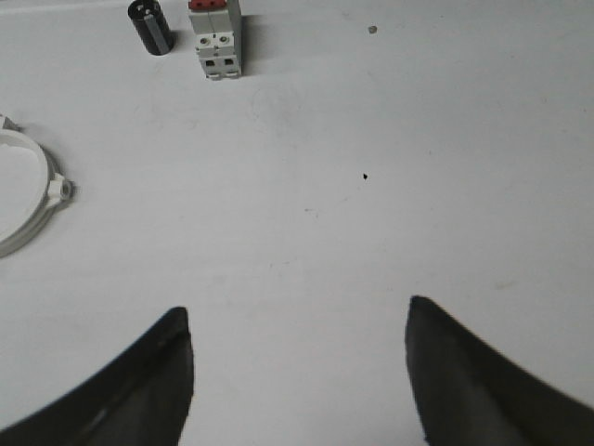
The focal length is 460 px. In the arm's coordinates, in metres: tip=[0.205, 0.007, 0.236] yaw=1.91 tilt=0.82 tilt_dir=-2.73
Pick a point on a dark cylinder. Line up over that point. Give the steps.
Dark cylinder: pixel (149, 22)
Spot straight below the gripper: (332, 403)
Error right in the image ≈ -0.153 m
Error up in the image ≈ 0.329 m
Image right, in the arm's axes = (cos(yaw), sin(yaw)) = (cos(1.91), sin(1.91)) = (-0.333, 0.943)
Image up, in the arm's axes = (-sin(yaw), cos(yaw)) = (-0.943, -0.333)
Move = error right · image right + error up · image up = -0.153 · (-0.333, 0.943) + 0.329 · (-0.943, -0.333) = (-0.259, -0.254) m
New position = tip + move = (0.205, 0.007) + (-0.259, -0.254) = (-0.054, -0.247) m
Distance to move = √((-0.259)² + (-0.254)²) = 0.363 m
Already lined up (within 0.02 m)? 0.363 ≥ 0.02, so no
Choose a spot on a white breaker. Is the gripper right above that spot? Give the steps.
White breaker: pixel (215, 19)
Spot straight below the gripper: (332, 403)
Error right in the image ≈ -0.084 m
Error up in the image ≈ 0.308 m
Image right, in the arm's axes = (cos(yaw), sin(yaw)) = (cos(1.91), sin(1.91)) = (-0.333, 0.943)
Image up, in the arm's axes = (-sin(yaw), cos(yaw)) = (-0.943, -0.333)
Move = error right · image right + error up · image up = -0.084 · (-0.333, 0.943) + 0.308 · (-0.943, -0.333) = (-0.262, -0.182) m
New position = tip + move = (0.205, 0.007) + (-0.262, -0.182) = (-0.057, -0.175) m
Distance to move = √((-0.262)² + (-0.182)²) = 0.319 m
Lined up (within 0.02 m)? 0.319 ≥ 0.02, so no
